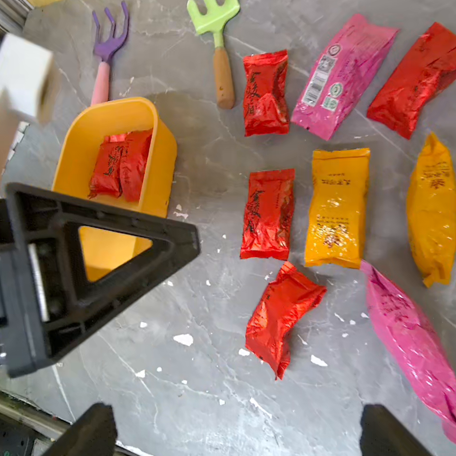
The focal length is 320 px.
Q1. With this view, which vertical direction should the gripper go to avoid bumping into the red sachet @ (441, 56)?
A1. down

Q2. As seen in the frame, should the red tea bag @ (270, 198) be carried up or down to reach the red sachet @ (441, 56)?
A2. up

Q3. Is the pink sachet @ (403, 326) situated farther than 0.27 metres from the tips of the gripper's fingers, straight-line?
A3. no

Q4. To get to the red sachet @ (441, 56), must the red tea bag @ (270, 198) move right or left in the picture?
A4. right

